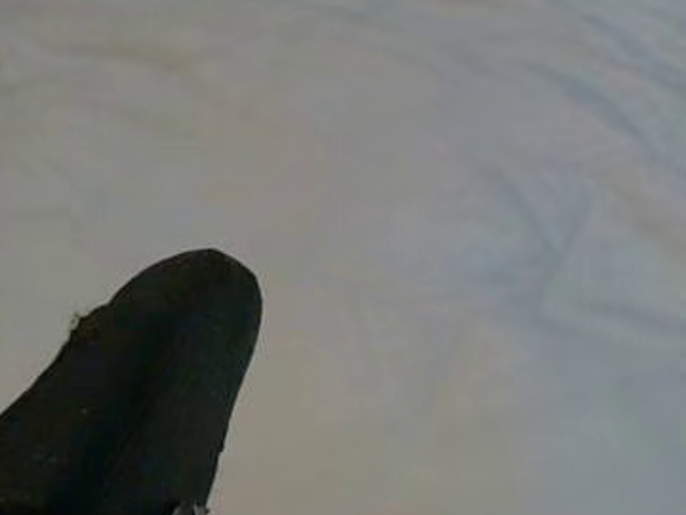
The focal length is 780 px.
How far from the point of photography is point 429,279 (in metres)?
0.340

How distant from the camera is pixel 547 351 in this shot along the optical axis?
0.996 feet

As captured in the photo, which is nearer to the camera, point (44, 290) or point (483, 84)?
point (44, 290)

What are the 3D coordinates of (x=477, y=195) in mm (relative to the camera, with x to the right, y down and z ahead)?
(65, -30, 372)

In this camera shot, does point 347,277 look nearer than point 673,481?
No

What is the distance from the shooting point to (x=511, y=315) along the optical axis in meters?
0.319

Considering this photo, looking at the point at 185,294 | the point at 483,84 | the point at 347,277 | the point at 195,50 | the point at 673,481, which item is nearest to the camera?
the point at 185,294

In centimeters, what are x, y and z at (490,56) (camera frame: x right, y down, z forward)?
(8.7, -11.9, 45.2)

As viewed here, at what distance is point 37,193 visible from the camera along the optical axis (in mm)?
429

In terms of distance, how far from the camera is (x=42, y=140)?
463 millimetres

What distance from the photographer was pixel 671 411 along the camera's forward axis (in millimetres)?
278

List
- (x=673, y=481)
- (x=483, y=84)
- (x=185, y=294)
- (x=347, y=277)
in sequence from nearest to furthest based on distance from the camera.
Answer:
1. (x=185, y=294)
2. (x=673, y=481)
3. (x=347, y=277)
4. (x=483, y=84)

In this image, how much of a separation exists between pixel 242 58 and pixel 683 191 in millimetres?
280

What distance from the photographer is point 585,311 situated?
313 mm

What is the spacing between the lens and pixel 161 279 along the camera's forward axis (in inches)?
3.74

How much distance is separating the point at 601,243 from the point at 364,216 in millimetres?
111

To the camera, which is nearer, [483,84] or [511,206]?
[511,206]

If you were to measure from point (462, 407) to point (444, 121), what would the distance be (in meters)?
0.178

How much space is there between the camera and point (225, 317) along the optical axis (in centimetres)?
9.4

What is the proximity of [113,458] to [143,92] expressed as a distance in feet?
1.453

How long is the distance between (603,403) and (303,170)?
0.643ft

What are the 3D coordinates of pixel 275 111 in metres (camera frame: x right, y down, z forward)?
(-0.037, -0.082, 0.448)

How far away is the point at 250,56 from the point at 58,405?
44.7 centimetres
